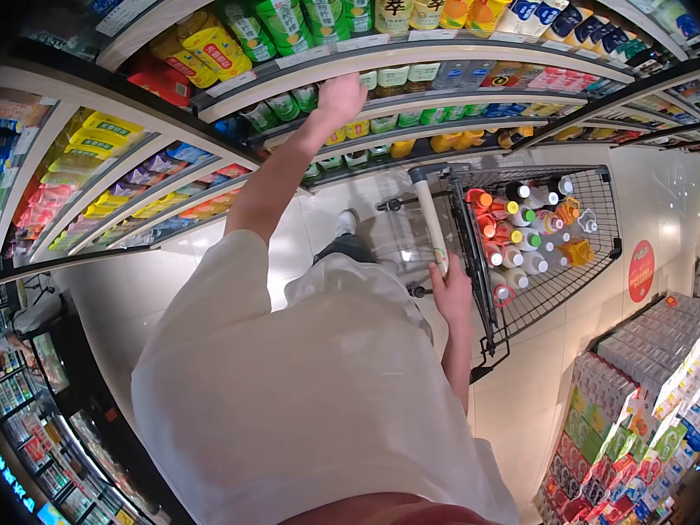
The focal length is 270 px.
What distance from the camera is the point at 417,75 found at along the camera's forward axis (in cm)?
50.8

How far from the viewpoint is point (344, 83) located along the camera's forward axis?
1.401 feet

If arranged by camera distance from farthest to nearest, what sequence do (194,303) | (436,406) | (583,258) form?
1. (583,258)
2. (436,406)
3. (194,303)

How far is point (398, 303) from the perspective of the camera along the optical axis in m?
0.527

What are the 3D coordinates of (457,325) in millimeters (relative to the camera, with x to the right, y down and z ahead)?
(200, 117, 469)

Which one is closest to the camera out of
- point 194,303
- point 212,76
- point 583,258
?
point 194,303

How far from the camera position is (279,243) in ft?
4.895

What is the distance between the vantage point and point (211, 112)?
407mm

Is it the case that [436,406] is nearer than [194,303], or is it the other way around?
[194,303]

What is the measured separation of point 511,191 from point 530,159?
0.845 metres

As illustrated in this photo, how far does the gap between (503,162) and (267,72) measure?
4.547ft

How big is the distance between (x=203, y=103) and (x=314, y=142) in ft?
0.831

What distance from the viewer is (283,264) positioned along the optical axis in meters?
1.552

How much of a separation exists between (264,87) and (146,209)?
2.737 ft

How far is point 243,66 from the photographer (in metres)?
0.357

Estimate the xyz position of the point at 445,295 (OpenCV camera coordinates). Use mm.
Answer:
(181, 62, 488)

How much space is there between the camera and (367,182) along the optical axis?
1404 millimetres

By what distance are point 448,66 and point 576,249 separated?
71.3cm

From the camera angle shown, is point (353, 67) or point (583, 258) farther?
point (583, 258)

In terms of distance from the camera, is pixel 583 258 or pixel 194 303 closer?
pixel 194 303

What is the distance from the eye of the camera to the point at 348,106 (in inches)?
17.18

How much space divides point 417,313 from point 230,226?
423mm

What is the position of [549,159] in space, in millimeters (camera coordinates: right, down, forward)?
(1247, -656, 1266)
